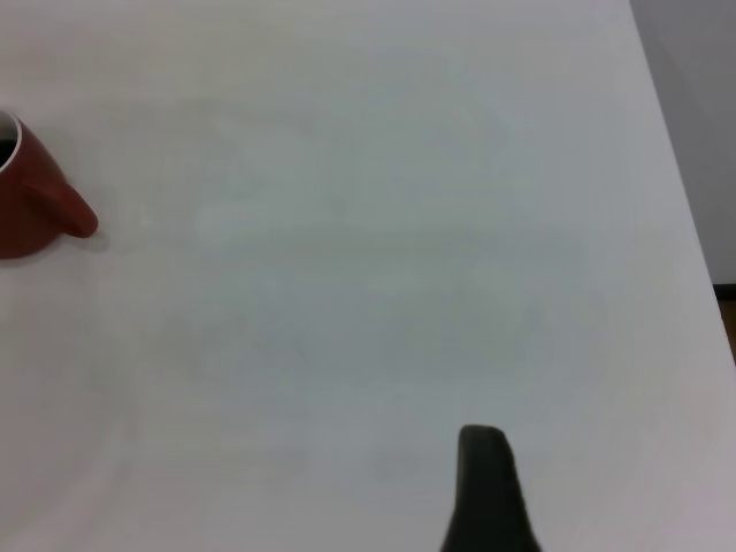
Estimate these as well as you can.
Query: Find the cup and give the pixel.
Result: (29,197)
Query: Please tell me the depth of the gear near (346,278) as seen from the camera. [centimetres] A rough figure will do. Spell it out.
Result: Not visible.
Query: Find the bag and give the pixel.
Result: Not in the image.
